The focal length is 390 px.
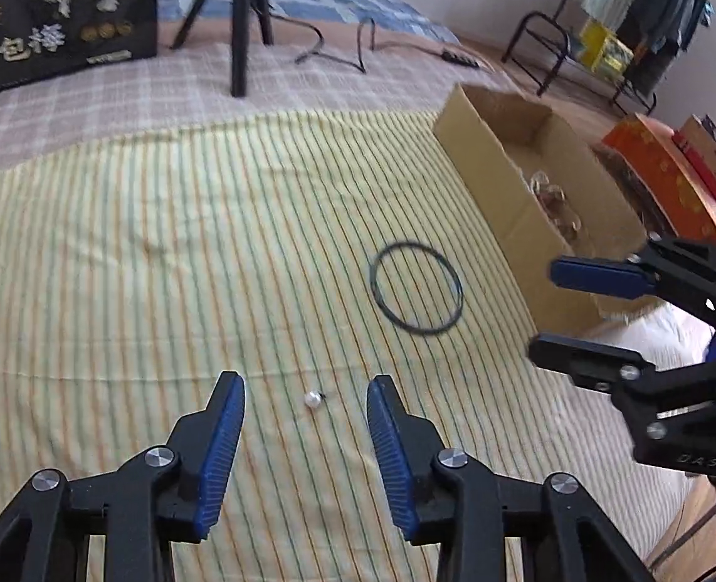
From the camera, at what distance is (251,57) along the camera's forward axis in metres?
0.362

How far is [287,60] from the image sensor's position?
37.5 cm

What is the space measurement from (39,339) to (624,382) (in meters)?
0.278

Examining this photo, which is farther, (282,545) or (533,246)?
(533,246)

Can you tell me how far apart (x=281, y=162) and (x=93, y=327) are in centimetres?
18.0

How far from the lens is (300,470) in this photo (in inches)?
6.96

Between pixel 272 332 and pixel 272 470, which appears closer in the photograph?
pixel 272 470

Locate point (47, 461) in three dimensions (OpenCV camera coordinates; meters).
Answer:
(-0.148, 0.087, 0.130)

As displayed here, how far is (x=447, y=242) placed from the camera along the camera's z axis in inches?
11.33

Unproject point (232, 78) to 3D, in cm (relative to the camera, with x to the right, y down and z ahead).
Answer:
(-11.5, -20.7, 31.9)

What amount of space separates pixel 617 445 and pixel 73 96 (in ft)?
1.885

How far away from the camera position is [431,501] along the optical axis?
0.071 m

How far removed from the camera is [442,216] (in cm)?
30.1

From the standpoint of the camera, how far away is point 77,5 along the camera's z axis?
0.732ft

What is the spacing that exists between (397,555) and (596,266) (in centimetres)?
17.9

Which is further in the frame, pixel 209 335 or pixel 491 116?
pixel 491 116

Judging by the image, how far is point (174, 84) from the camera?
11.86 inches

